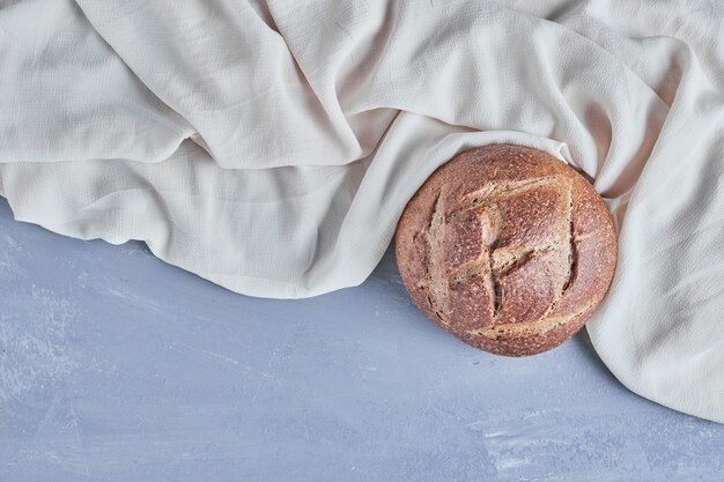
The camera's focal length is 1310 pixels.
(1) What's the bread loaf's width in metres?
Solution: about 0.187 m
(2) Distance of the bread loaf from the lens in metres?
Solution: about 1.114 m
